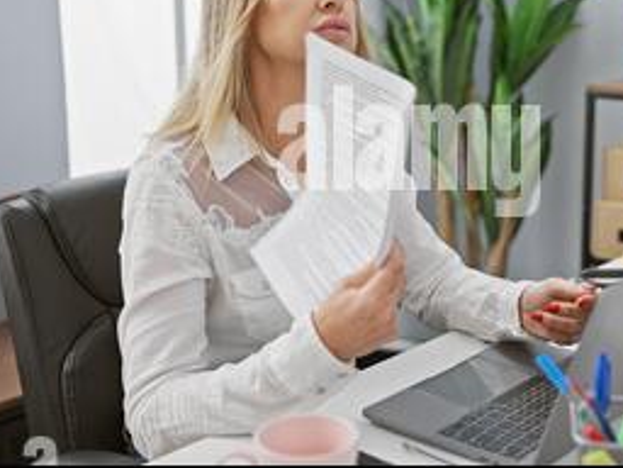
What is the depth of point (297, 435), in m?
0.892
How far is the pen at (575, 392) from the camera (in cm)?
90.1
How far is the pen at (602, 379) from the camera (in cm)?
87.2
